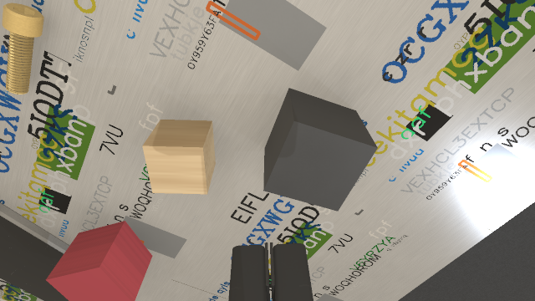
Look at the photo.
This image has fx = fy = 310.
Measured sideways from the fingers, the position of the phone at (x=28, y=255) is 7 in to the left.
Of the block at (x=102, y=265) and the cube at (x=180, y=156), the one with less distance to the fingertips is the cube.
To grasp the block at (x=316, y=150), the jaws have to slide right.
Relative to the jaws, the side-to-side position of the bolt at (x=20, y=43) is 5 in to the left.
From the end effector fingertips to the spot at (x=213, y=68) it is 4 in.
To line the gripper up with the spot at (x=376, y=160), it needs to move 3 in to the right.
